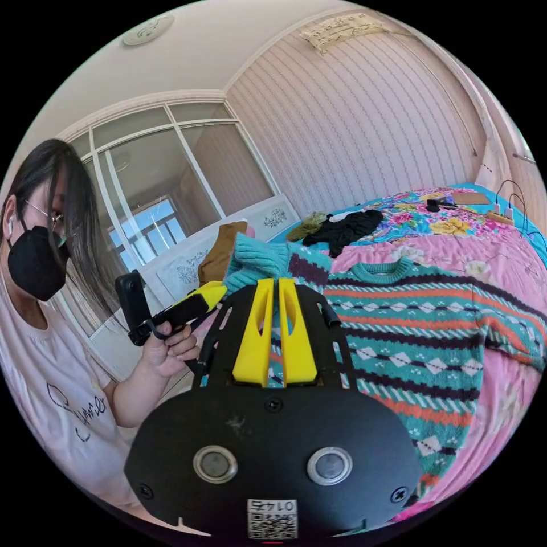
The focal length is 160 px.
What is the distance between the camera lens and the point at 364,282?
514mm

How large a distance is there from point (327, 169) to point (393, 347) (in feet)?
6.35

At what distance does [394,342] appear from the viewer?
291mm

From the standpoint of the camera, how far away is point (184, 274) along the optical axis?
1288 millimetres

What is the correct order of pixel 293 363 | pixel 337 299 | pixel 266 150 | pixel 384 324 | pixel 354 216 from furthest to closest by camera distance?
pixel 266 150
pixel 354 216
pixel 337 299
pixel 384 324
pixel 293 363

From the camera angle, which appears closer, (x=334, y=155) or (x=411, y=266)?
(x=411, y=266)

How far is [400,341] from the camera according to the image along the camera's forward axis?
283 mm

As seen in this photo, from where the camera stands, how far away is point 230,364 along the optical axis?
0.204 ft

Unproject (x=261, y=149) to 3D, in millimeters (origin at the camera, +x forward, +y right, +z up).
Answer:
(1757, -182, 1783)

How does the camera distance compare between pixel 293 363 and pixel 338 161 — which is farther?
pixel 338 161

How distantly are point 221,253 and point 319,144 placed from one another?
170.9cm

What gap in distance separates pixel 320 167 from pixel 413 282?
70.39 inches

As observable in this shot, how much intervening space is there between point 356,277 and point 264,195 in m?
2.04

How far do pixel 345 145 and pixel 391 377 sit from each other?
198.0 centimetres

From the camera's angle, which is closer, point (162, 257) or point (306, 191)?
point (162, 257)

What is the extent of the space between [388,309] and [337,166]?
5.824 feet

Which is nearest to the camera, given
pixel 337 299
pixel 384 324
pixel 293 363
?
pixel 293 363

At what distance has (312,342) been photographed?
2.82 inches

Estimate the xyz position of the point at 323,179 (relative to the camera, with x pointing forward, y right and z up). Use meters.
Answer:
(1.651, 0.578, 1.204)

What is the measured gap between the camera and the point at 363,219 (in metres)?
0.96

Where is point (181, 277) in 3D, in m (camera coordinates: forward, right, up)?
(1.274, -0.828, 0.023)

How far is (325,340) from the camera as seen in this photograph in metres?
0.07

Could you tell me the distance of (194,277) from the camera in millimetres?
1334
